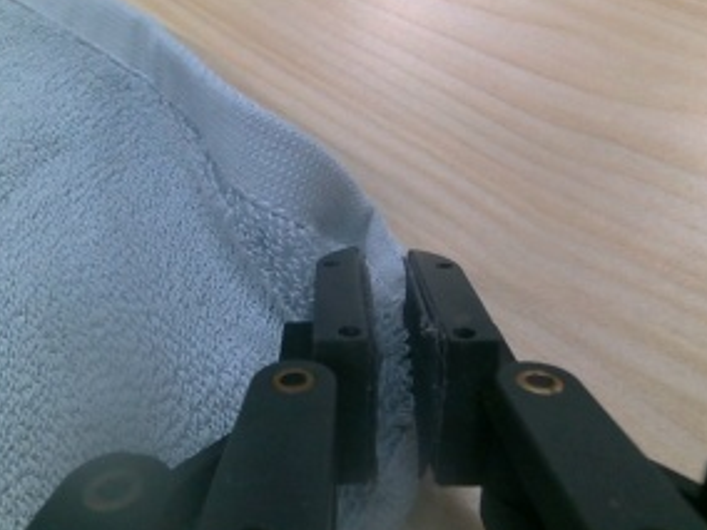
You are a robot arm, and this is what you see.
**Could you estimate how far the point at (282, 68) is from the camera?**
About 6.4 inches.

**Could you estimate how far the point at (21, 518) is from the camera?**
About 3.6 inches.

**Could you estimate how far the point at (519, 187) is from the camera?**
About 5.4 inches.

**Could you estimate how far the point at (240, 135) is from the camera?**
About 5.6 inches.

